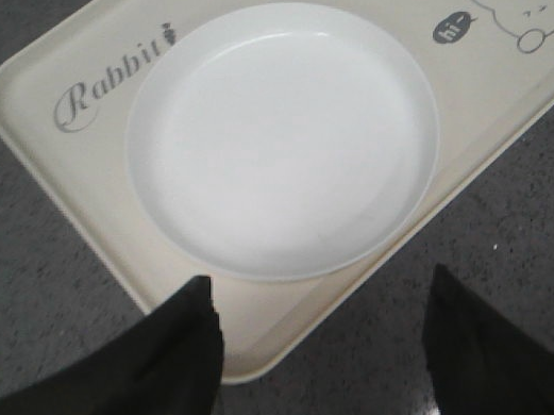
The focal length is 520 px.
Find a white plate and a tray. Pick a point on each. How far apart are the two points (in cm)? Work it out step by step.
White plate: pixel (282, 135), depth ≈ 32.0 cm
Tray: pixel (502, 36), depth ≈ 33.9 cm
Gap across the image ≈ 15.5 cm
Depth gap = 33.9 - 32.0 = 1.9 cm
Total distance = √(gap across the image² + depth gap²) = √(15.5² + 1.9²) = 15.6 cm
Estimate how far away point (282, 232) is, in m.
0.297
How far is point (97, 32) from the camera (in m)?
0.359
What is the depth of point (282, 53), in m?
0.339
